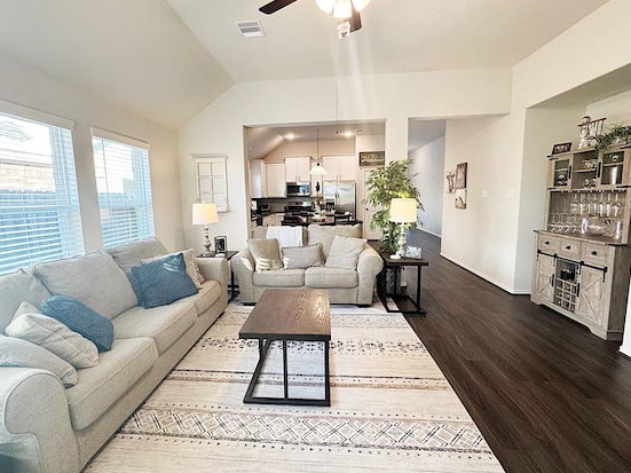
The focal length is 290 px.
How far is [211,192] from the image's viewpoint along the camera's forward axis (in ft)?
15.6

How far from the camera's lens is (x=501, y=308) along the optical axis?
362cm

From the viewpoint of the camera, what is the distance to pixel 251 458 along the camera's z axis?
5.19 feet

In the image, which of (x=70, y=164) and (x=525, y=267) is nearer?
(x=70, y=164)

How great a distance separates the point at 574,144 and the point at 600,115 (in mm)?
399

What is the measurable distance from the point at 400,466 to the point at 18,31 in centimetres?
379

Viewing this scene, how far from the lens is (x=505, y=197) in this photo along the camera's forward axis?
4.21m

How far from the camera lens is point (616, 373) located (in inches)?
94.2

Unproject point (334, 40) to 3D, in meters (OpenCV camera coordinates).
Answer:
(0.21, -2.20, 3.24)

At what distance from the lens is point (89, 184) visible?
2992 mm

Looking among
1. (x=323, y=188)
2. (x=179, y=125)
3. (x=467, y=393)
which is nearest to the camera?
(x=467, y=393)

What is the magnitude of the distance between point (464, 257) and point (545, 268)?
1.78 metres

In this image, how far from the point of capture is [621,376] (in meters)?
2.37

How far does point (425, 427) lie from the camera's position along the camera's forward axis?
1821 millimetres

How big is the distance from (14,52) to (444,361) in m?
4.25

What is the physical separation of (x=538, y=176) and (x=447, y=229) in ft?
7.64

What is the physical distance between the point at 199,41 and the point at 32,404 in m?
3.47

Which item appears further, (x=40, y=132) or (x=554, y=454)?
(x=40, y=132)

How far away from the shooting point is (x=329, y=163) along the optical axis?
8292mm

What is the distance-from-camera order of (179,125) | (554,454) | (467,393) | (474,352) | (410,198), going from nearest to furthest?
(554,454), (467,393), (474,352), (410,198), (179,125)

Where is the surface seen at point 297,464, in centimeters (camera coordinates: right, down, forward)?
(-10, 118, 155)

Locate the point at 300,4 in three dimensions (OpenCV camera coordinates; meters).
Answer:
(-0.14, -2.11, 2.59)

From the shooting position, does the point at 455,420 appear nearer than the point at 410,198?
Yes
